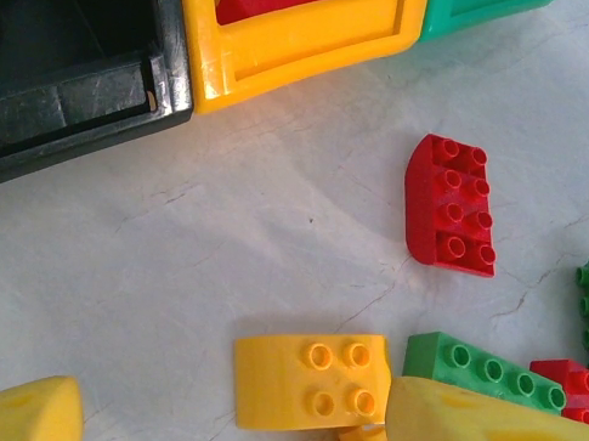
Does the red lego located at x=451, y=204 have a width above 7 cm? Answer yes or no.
No
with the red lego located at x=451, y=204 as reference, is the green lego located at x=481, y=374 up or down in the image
down
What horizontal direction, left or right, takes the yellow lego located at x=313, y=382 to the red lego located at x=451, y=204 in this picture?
right
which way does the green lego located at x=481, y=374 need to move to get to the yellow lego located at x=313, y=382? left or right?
left
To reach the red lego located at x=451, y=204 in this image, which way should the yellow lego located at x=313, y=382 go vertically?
up
